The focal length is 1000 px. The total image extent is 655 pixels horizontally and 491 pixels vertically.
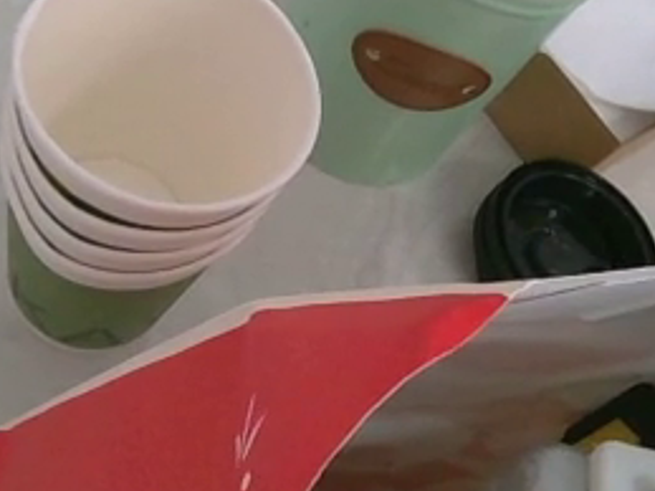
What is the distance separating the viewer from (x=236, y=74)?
1.024 ft

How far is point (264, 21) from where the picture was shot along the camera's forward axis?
30.0 cm

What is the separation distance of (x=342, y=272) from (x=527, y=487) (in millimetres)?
276

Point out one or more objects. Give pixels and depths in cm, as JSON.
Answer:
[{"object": "loose black lid", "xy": [565, 221], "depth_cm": 48.6}]

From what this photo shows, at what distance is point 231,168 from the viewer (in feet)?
1.056

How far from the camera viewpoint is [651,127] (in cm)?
50.6

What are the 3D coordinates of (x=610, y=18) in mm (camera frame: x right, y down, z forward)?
(149, -120, 532)

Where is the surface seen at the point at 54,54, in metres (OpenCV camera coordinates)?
(-0.080, -0.056, 0.284)

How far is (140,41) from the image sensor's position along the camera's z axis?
31.0cm

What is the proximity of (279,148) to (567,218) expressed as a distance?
23.4cm

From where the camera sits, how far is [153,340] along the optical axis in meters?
0.406

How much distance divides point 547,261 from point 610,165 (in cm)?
9.7

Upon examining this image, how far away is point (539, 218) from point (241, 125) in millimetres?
210

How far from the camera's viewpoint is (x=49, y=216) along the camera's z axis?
10.96 inches

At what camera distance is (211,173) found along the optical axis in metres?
0.335
